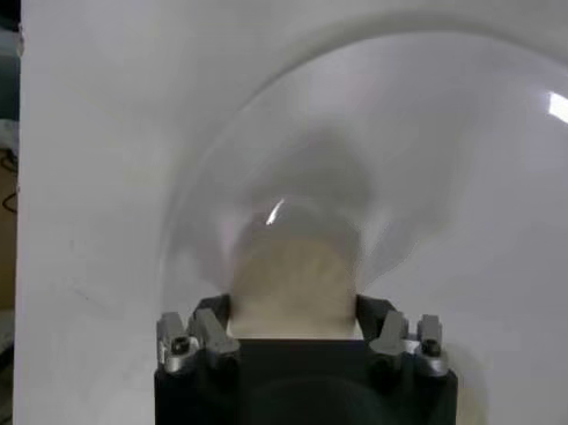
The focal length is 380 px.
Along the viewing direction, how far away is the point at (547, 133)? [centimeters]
22.9 cm
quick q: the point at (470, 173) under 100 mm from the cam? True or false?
false
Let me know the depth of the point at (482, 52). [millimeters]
216 mm
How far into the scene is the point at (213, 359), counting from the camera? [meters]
0.145 m
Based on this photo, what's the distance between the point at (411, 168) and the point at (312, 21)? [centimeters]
11.1 cm
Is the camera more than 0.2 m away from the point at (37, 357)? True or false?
true
